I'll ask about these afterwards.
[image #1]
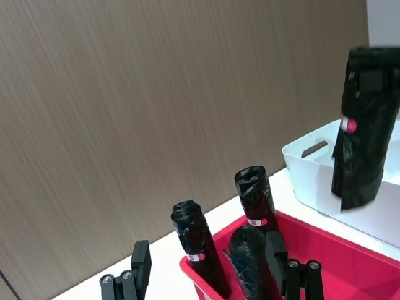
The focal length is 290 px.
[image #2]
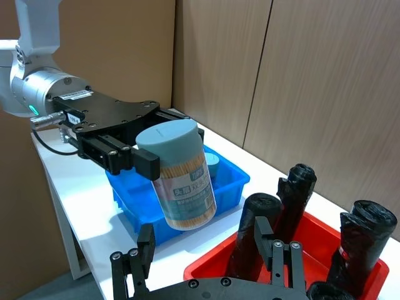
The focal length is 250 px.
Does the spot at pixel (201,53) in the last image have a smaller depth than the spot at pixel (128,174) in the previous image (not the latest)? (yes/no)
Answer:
no
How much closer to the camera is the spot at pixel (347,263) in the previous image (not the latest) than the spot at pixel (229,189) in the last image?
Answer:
0.100m
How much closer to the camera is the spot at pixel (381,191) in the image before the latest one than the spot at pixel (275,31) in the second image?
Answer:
0.191m
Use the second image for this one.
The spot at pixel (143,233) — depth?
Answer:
0.147m
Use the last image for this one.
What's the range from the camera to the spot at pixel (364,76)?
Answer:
0.459m
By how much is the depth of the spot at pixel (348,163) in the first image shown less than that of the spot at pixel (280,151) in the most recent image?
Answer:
0.371m
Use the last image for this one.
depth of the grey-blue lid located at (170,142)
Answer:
0.167m
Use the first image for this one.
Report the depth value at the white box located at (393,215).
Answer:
0.387m
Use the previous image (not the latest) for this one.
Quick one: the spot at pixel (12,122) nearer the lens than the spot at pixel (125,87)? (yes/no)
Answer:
yes
